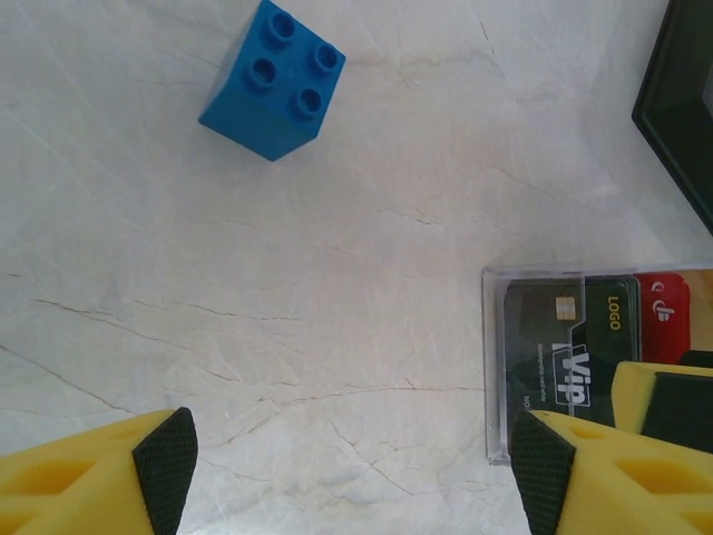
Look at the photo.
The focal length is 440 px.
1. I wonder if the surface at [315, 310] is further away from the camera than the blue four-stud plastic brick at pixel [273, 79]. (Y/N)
Y.
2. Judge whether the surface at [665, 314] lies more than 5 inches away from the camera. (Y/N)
Y.
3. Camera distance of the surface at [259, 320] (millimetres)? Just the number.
170
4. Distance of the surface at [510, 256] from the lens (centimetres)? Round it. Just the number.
25
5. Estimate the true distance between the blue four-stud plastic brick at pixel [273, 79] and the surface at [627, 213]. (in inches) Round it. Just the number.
12
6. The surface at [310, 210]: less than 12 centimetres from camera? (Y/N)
N.
